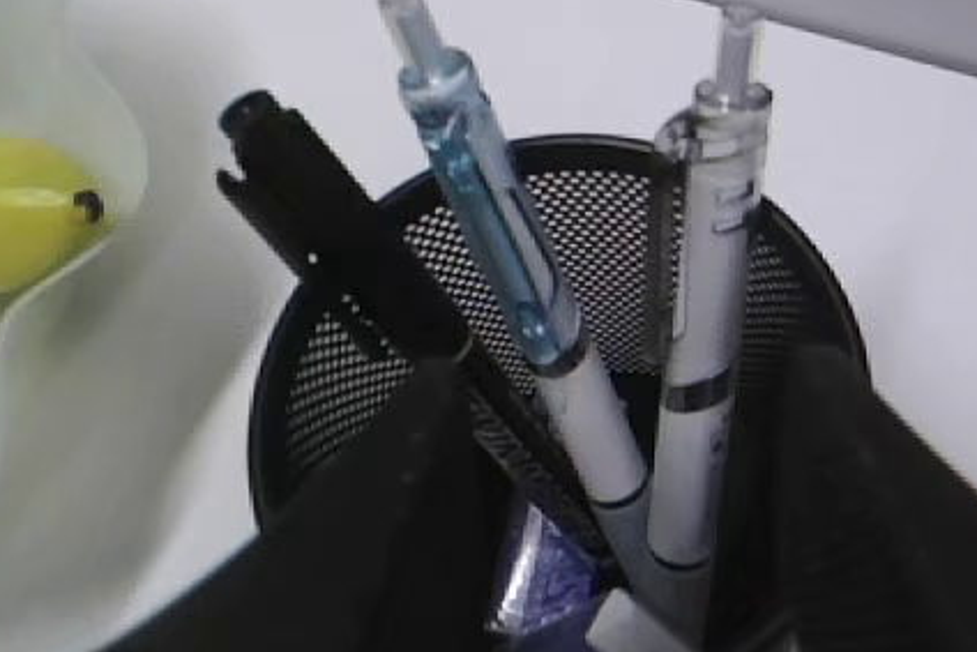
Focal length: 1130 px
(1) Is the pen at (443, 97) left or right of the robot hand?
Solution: left
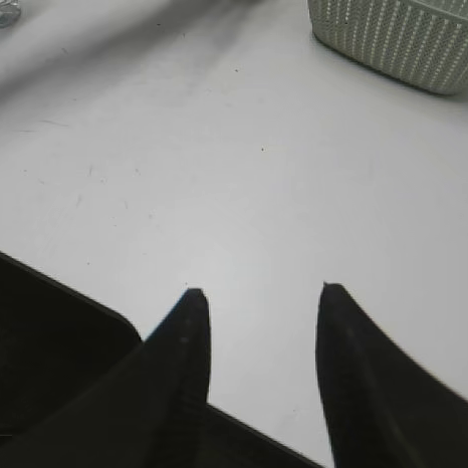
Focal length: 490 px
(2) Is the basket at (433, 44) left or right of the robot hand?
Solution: right
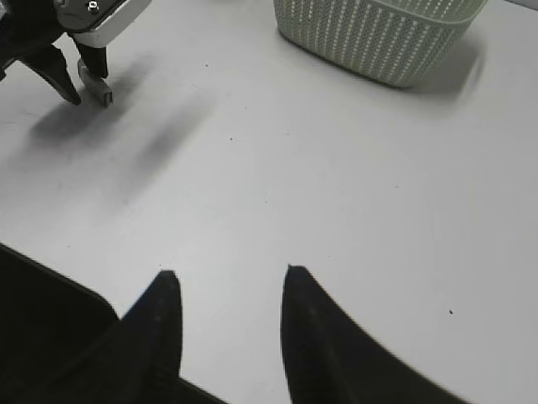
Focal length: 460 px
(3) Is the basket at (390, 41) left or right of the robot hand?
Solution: right
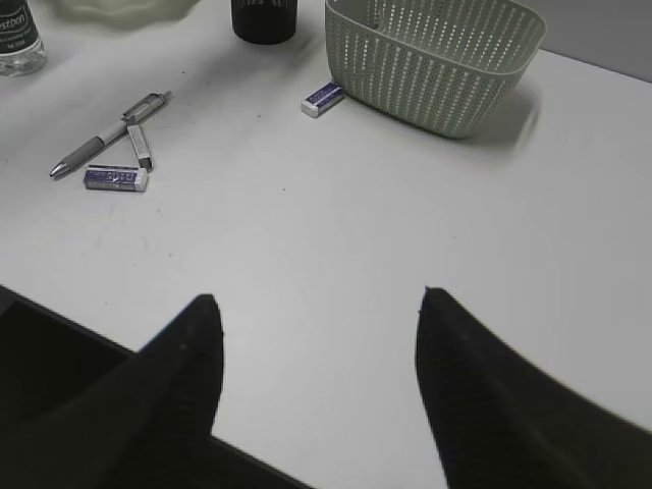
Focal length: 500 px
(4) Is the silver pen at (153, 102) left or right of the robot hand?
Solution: left
